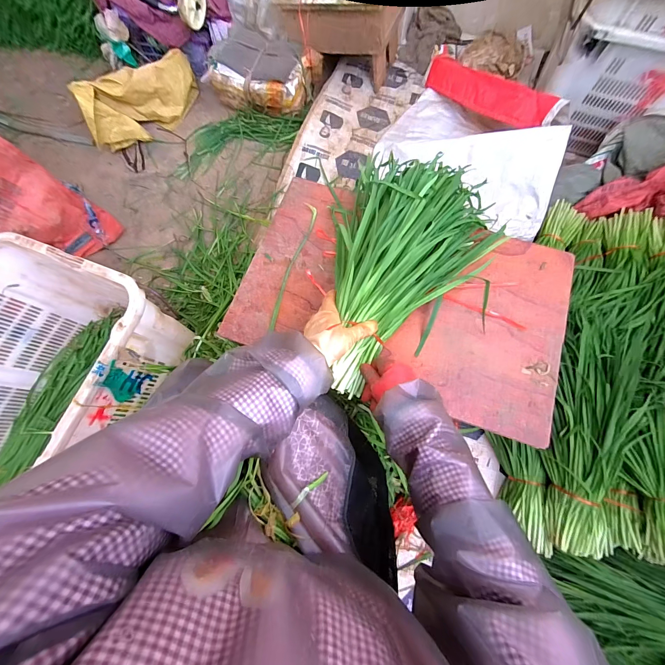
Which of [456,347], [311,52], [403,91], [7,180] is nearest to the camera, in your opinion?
[456,347]

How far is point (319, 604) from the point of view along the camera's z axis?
0.782 feet

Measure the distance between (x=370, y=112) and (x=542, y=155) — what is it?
65.1 centimetres

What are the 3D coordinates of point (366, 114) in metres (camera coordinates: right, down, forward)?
(0.132, -0.860, 1.202)

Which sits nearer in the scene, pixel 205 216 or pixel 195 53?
pixel 205 216

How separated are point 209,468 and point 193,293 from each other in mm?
857

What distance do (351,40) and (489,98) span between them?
0.528 metres

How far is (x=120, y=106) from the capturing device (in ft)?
3.842

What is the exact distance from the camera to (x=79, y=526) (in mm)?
208

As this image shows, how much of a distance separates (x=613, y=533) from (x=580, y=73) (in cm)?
128.5

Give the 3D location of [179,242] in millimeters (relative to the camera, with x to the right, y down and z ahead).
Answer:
(-557, -327, 1111)

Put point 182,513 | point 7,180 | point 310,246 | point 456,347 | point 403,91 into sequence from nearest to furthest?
point 182,513
point 456,347
point 310,246
point 7,180
point 403,91

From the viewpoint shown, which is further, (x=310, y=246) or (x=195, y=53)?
(x=195, y=53)

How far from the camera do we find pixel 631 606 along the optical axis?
0.633m

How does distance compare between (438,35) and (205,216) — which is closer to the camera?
(205,216)

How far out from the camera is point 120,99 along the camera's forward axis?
3.868 feet

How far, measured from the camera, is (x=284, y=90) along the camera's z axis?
1120 mm

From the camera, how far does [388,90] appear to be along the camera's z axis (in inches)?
49.34

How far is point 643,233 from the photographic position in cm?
88.6

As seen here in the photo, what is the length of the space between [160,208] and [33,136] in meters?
0.642

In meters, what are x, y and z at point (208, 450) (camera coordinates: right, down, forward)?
(-0.120, 0.113, 0.293)

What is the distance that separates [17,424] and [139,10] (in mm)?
1493

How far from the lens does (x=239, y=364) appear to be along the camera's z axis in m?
0.427
